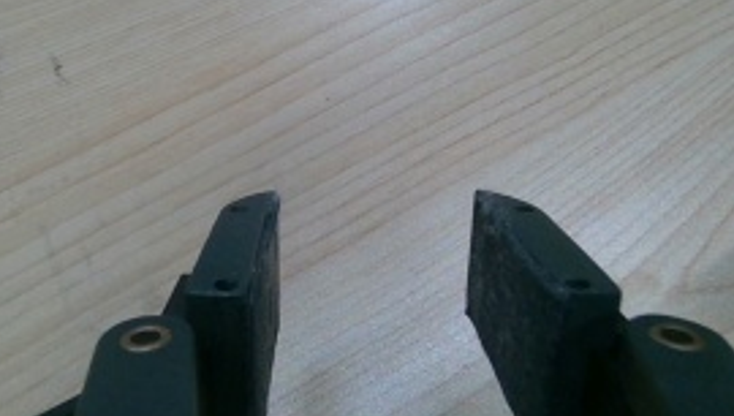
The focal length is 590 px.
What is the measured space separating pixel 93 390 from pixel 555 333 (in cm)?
5.5

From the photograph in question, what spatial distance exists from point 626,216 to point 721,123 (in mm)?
46

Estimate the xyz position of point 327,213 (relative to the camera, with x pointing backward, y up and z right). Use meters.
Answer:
(-0.166, -0.002, -0.011)

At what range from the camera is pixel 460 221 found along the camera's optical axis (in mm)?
164

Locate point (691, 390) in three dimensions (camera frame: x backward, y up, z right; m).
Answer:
(-0.064, -0.019, 0.033)

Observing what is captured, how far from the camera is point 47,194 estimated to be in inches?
6.71

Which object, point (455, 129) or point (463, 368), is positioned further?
point (455, 129)

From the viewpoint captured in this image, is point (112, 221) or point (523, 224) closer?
point (523, 224)

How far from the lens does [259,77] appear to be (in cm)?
19.4

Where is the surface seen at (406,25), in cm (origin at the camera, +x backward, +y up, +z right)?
(-20.5, 6.3, 1.3)

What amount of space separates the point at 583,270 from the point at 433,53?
0.13m

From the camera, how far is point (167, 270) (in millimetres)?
157

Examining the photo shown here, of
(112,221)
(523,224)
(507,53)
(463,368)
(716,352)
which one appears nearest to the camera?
(716,352)

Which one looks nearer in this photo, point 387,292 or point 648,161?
point 387,292

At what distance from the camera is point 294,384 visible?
0.462ft

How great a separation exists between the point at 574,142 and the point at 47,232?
0.16 metres

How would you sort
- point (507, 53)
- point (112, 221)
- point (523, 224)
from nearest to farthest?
point (523, 224) < point (112, 221) < point (507, 53)

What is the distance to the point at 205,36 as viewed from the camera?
204 mm

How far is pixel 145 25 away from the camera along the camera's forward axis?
0.21 meters

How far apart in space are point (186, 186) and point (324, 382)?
72mm

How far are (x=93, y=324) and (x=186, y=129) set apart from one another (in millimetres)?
67

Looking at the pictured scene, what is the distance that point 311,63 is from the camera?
0.20 meters

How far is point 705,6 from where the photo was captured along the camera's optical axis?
20.7 centimetres
